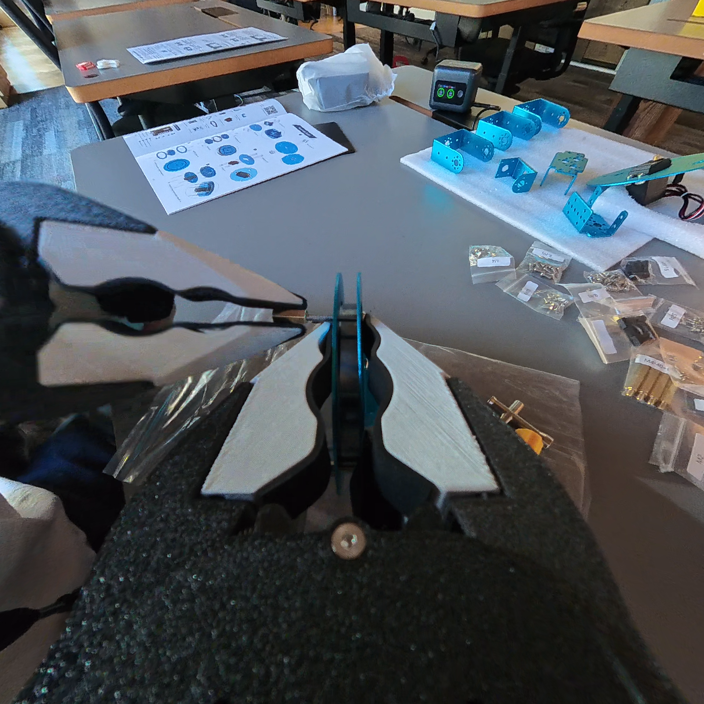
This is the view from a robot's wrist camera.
Need depth of the small brass standoff at (x=293, y=316) from the camera. A rough figure will do.

That's 13 centimetres.

State how much farther from the camera the open instruction sheet at (x=236, y=152) is than the white foam sheet at (x=533, y=217). A rough figure will do.

Something like 13 centimetres.

23 centimetres: is the surface at (x=406, y=136) farther than that from the camera?

Yes

Less than 10 centimetres from the camera: is that where the surface at (x=692, y=485) is?

No

nearer the camera? the servo at (x=655, y=190) or the blue two-disc assembly at (x=337, y=295)

the blue two-disc assembly

From the camera's point of view, which is nearer: the grey table at (x=381, y=228) or the surface at (x=111, y=385)?

The surface at (x=111, y=385).

